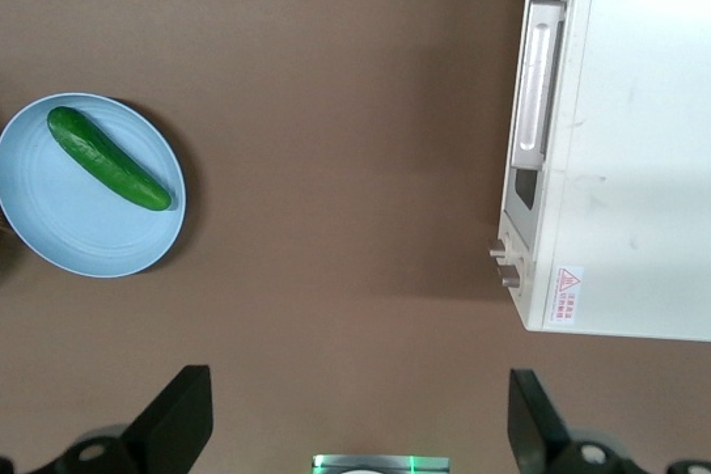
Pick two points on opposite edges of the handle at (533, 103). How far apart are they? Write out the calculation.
True span: about 13.2 cm
Edges: (525, 168), (547, 1)
Apparent span = sqrt((547 - 525)^2 + (168 - 1)^2) = 168 px
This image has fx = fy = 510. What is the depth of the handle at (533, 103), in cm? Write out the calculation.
Depth = focal length * true span / apparent span = 510 * 13.2 / 168 = 40.1 cm
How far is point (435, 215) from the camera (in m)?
0.632
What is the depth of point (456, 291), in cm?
66.0
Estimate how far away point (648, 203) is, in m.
0.411
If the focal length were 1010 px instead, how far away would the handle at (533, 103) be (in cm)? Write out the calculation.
Depth = focal length * true span / apparent span = 1010 * 13.2 / 168 = 79.4 cm
